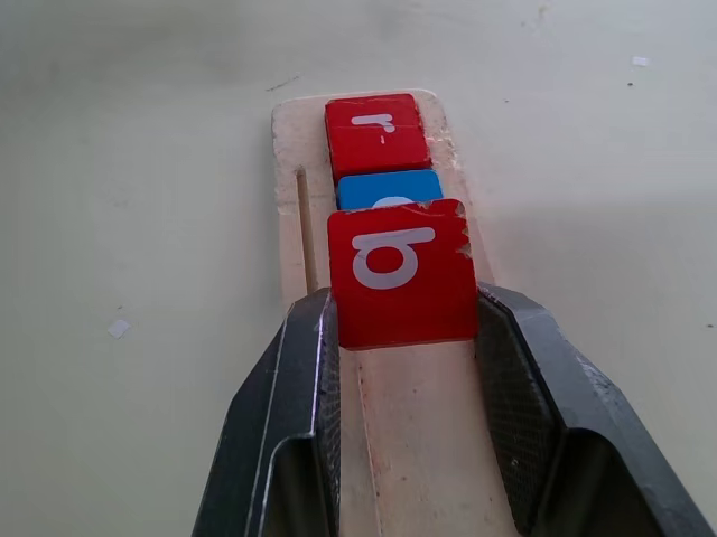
**Question:** Tell me the distance between the camera and the spot at x=536, y=262. No need to be exact. Tell me briefly.
**Answer:** Somewhere near 13 cm.

**Question:** does the spot at x=715, y=323 sit further than 9 cm away from the lens
True or false?
**Answer:** True.

**Question:** The spot at x=354, y=416 and the spot at x=266, y=76: how much farther off is the second one? No need to be exact. Tell me briefly.
**Answer:** It's 6 cm deeper.

**Question:** Which is nearer in depth, the spot at x=115, y=342 or the spot at x=301, y=162? Tell me briefly.
**Answer:** The spot at x=115, y=342 is closer to the camera.

**Question:** what is distance of the spot at x=253, y=256 to the camera
No need to be exact. Tell me briefly.
**Answer:** Estimated at 13 cm.

